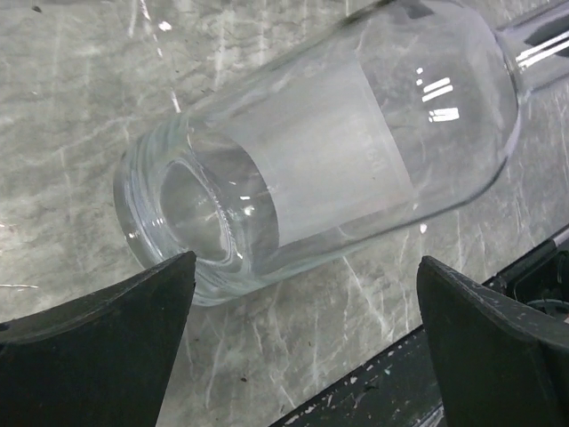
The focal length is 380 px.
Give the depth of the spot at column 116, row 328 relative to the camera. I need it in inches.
3.7
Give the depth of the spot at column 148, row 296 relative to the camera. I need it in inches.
4.4
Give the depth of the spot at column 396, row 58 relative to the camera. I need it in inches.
4.9
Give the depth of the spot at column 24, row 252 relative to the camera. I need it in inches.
7.7
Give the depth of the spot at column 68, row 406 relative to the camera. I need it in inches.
3.0
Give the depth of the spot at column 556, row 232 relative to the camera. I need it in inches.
16.8
